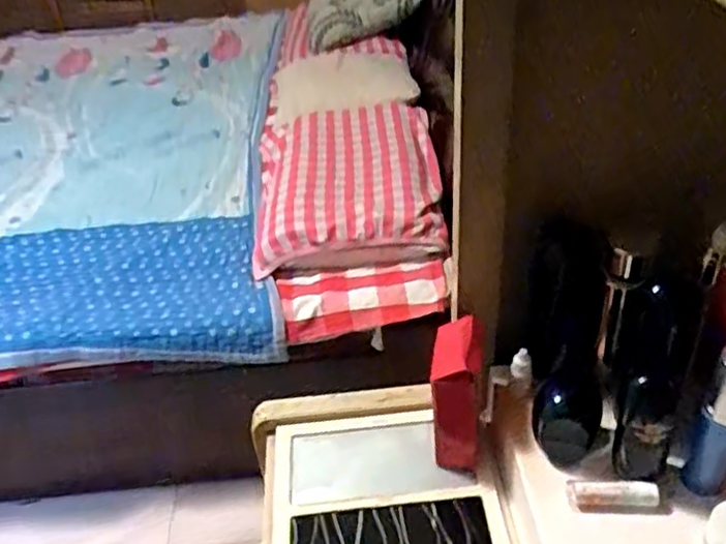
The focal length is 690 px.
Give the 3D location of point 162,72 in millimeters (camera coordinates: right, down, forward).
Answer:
(-588, -585, 2023)

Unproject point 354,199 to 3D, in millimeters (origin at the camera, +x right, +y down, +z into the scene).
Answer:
(-19, -154, 1449)

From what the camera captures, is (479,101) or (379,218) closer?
(479,101)

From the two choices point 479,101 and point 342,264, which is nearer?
point 479,101

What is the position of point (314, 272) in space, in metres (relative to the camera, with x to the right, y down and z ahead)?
(-0.097, 0.001, 1.391)

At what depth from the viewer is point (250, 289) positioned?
1.343 meters

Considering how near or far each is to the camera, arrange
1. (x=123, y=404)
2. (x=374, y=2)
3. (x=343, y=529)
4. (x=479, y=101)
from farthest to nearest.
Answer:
(x=374, y=2)
(x=123, y=404)
(x=343, y=529)
(x=479, y=101)

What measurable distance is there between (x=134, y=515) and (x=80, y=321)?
0.523m

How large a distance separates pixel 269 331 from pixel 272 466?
59.7 centimetres

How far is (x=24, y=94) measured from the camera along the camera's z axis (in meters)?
2.193

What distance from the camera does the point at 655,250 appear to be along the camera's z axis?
56.9cm

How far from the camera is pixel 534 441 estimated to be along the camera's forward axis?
605 mm

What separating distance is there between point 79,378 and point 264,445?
0.813 meters

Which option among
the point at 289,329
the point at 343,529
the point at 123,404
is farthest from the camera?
the point at 123,404

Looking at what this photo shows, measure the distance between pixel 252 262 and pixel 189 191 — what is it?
0.440m

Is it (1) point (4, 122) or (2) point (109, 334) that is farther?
(1) point (4, 122)

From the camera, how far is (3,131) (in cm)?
210.8

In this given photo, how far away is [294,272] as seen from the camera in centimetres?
138.7

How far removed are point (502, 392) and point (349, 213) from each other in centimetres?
75.9

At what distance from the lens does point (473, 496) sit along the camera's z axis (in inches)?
25.57

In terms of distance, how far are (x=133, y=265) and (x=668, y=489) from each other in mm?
1153

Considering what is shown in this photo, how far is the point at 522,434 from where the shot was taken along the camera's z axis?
61.9 cm

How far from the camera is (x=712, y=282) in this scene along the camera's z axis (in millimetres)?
568
